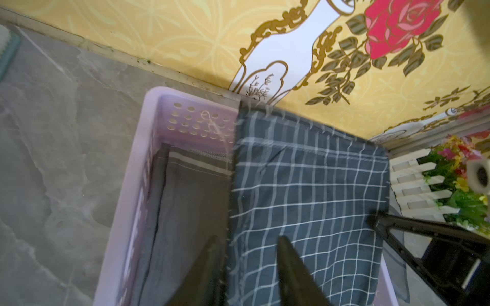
Q1. which closer to fingertip, the dark checked cloth at (310, 184) or the grey cloth at (193, 214)
A1. dark checked cloth

